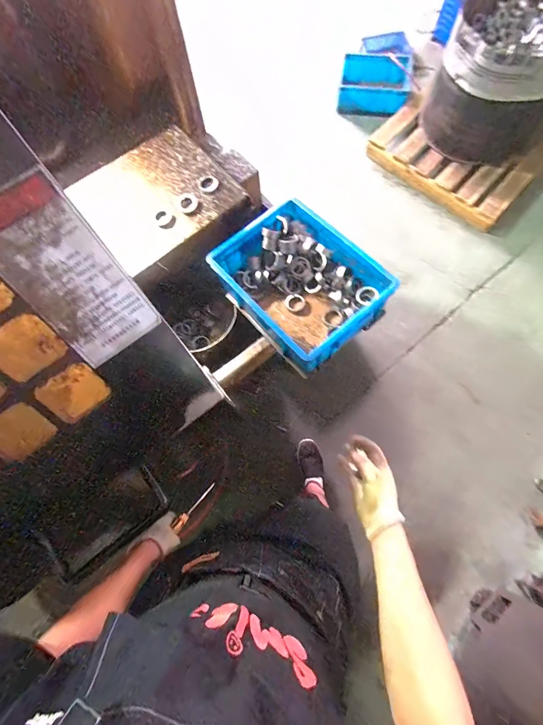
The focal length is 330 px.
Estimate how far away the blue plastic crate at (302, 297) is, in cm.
77.4
